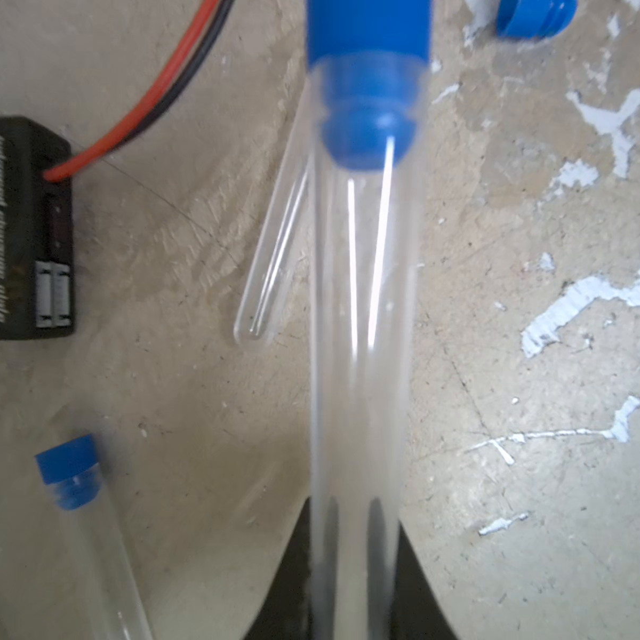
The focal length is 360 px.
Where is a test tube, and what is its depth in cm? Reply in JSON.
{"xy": [69, 463], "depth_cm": 11.9}
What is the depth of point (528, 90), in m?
0.122
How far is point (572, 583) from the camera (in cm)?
12.5
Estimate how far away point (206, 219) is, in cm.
12.8
